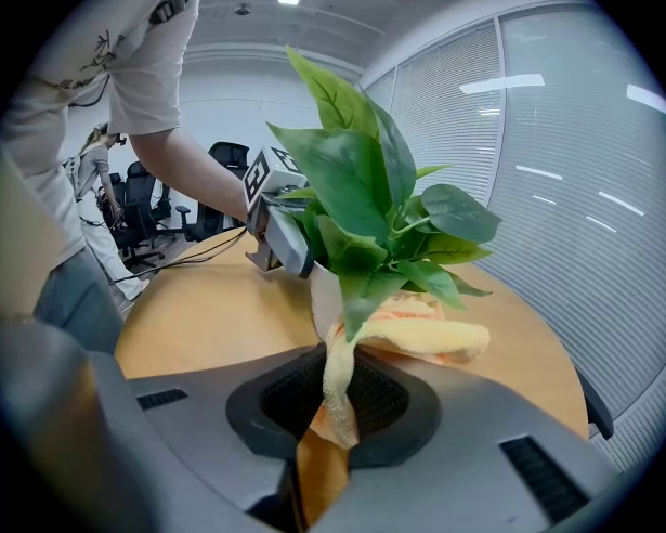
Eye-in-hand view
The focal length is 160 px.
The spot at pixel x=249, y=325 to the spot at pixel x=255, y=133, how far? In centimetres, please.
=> around 286.8 cm
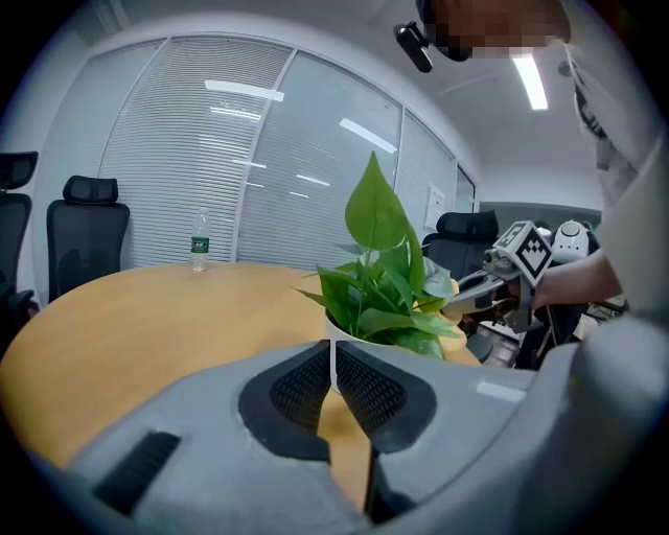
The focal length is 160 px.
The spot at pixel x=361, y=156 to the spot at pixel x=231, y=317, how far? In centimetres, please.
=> around 127.9 cm
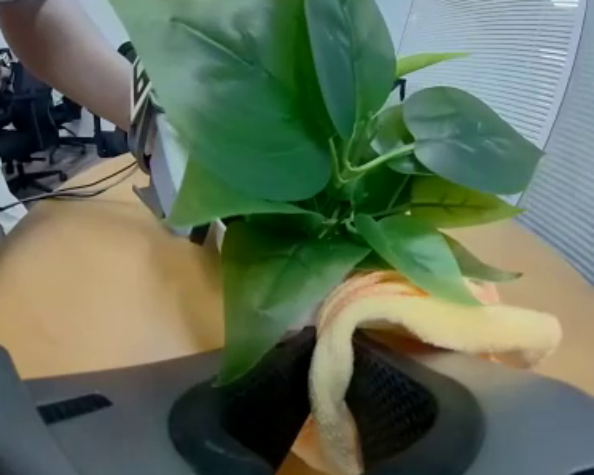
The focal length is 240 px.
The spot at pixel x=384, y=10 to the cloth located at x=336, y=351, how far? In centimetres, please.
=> around 219.1 cm
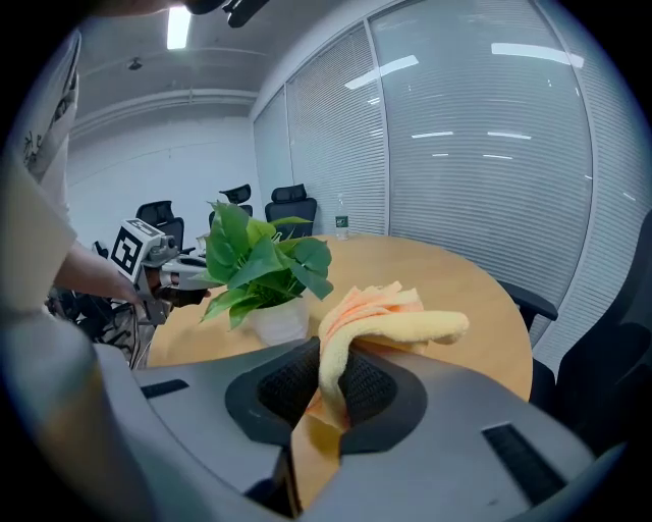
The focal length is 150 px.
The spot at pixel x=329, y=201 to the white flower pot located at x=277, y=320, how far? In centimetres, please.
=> around 124.1 cm
